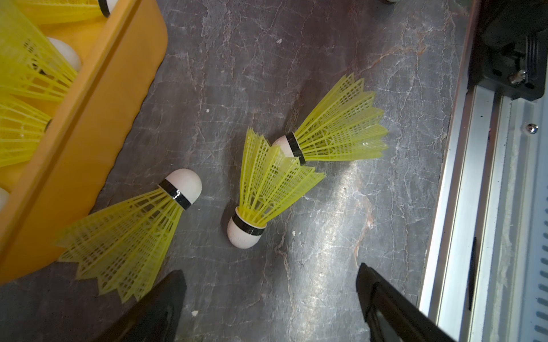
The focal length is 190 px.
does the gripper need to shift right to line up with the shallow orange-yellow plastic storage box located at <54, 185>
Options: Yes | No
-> No
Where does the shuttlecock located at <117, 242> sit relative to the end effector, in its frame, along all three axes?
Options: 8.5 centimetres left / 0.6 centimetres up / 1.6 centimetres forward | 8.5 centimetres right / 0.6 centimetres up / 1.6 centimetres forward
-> 8.5 centimetres left / 0.6 centimetres up / 1.6 centimetres forward
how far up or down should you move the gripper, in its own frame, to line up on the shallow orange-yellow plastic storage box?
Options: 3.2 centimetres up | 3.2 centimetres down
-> 3.2 centimetres up
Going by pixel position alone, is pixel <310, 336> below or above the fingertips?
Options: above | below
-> below
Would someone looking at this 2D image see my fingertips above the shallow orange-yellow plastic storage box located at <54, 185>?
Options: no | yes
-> no
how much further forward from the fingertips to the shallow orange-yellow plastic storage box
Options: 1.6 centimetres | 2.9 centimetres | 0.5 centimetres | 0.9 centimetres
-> 2.9 centimetres
